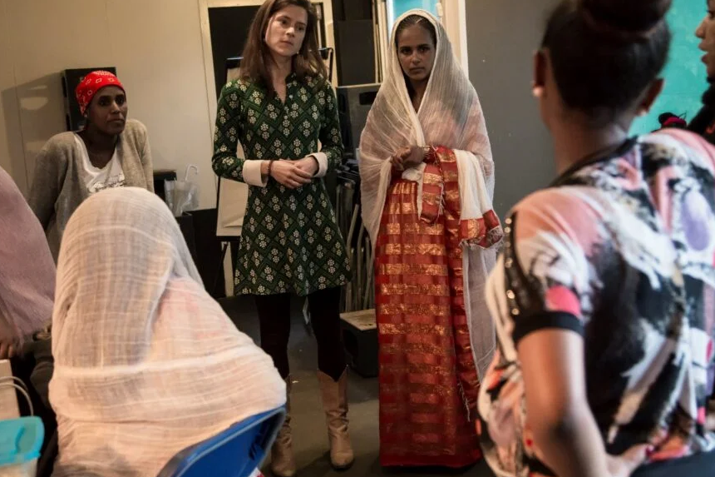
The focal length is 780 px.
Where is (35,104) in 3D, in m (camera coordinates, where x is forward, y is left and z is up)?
(4.72, 1.92, 0.80)

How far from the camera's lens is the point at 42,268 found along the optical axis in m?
1.96

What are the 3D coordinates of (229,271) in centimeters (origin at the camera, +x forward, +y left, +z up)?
(517, 84, -22)

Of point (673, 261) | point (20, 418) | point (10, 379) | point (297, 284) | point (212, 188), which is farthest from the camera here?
point (212, 188)

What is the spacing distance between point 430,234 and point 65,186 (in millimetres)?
1279

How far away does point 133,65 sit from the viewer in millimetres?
4858

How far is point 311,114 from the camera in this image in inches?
100

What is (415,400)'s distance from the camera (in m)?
2.54

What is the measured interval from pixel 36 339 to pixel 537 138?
2117 mm

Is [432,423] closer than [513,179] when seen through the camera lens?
Yes

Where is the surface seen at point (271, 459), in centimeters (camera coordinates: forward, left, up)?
(265, 29, -75)

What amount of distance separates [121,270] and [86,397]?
210mm

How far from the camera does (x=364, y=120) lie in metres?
4.31

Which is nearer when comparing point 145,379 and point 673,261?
point 673,261

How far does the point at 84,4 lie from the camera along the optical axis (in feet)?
15.6

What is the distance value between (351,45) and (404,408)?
2884 millimetres

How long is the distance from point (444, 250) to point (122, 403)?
1.39m

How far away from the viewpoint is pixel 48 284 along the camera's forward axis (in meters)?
1.96

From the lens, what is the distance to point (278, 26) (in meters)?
2.45

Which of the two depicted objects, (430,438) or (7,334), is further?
(430,438)

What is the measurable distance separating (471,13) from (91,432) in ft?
7.61

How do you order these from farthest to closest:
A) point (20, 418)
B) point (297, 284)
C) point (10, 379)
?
point (297, 284)
point (10, 379)
point (20, 418)

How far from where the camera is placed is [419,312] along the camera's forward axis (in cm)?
250
